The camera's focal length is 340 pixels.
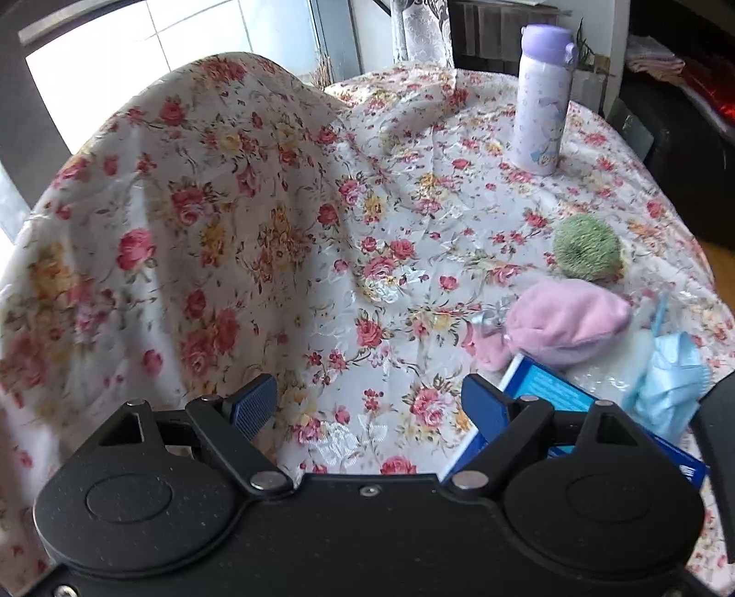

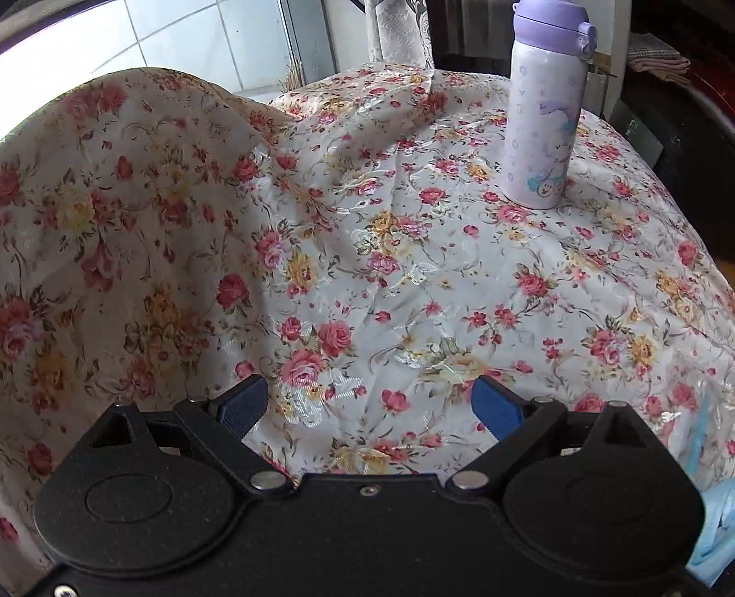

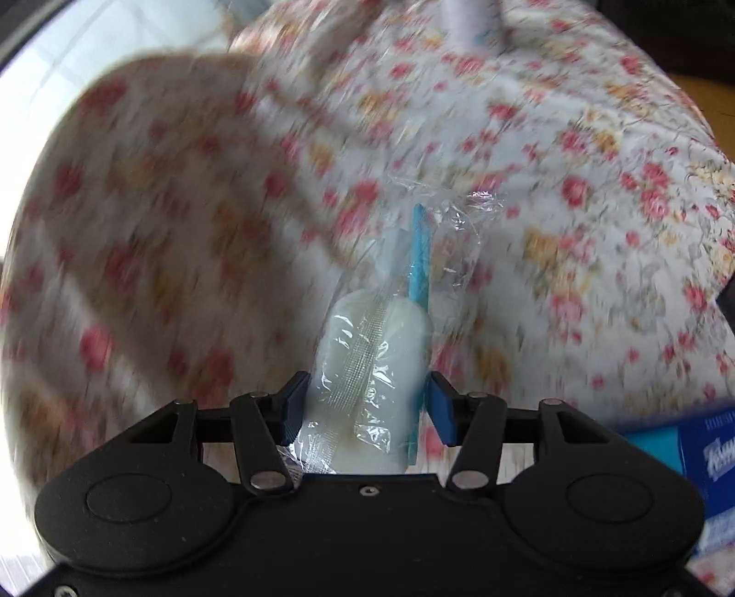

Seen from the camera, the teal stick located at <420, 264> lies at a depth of six inches.
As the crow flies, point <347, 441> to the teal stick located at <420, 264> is three inches.
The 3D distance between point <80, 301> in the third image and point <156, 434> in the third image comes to four inches.
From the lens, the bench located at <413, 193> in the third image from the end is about fourteen inches away.
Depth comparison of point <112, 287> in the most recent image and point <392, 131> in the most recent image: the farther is point <392, 131> in the most recent image.
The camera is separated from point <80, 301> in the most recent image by five inches.
